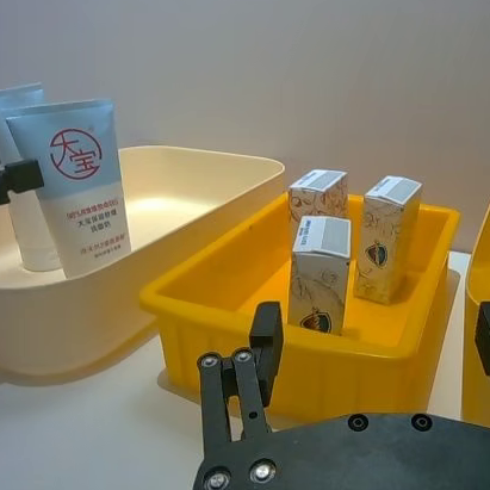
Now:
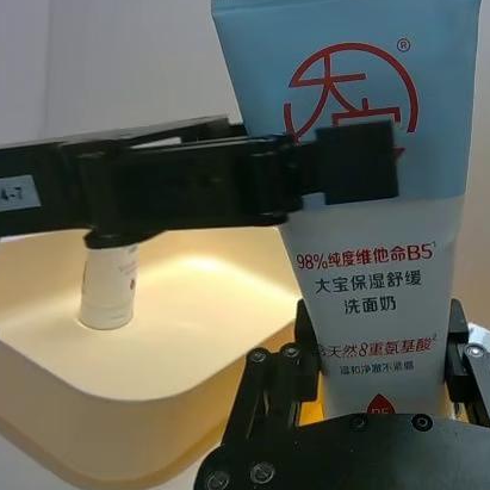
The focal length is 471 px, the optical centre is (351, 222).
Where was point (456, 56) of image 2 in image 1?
moved
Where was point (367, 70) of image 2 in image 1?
moved
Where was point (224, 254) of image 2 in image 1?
[166, 190]
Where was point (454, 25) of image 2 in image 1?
moved
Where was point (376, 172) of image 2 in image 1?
moved
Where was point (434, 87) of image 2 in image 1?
moved
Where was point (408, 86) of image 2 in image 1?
moved
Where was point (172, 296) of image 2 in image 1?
hidden
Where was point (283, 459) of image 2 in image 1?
on the gripper
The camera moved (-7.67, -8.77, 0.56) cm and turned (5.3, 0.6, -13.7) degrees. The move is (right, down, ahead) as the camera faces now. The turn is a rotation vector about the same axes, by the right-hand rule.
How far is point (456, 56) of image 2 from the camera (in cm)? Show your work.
Same point in image 1: it moved, so can't triangulate
Depth ≈ 12.6 cm
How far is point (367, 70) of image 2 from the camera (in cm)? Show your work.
Same point in image 1: it moved, so can't triangulate
Depth ≈ 12.6 cm
